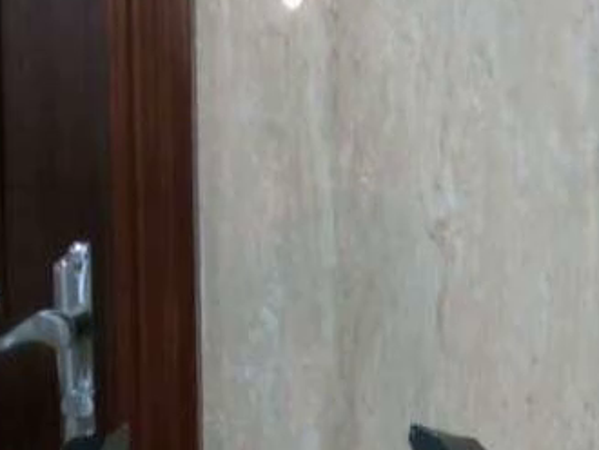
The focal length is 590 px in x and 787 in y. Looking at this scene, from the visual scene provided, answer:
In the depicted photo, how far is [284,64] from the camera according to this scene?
1.275ft

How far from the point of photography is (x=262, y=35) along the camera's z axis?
38.8cm

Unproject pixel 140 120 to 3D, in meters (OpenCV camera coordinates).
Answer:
(-0.103, -0.050, 0.372)

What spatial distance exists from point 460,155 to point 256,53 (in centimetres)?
13.9

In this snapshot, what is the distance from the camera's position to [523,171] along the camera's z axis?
15.29 inches

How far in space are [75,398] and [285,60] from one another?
27.7 centimetres

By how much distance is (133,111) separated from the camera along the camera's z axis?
1.226 feet

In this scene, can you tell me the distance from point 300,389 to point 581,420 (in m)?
0.18

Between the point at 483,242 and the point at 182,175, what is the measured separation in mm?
194

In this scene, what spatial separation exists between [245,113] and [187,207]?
6.3 cm

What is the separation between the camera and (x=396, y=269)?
1.285ft

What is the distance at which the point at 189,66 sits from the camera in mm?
364

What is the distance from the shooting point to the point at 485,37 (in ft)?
1.27

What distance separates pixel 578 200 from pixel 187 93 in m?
0.25

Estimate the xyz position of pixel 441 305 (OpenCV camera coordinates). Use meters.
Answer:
(0.091, 0.039, 0.392)

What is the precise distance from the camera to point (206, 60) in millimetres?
389

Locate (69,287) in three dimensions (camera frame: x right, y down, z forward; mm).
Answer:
(-196, 40, 484)

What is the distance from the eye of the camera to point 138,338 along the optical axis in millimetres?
375
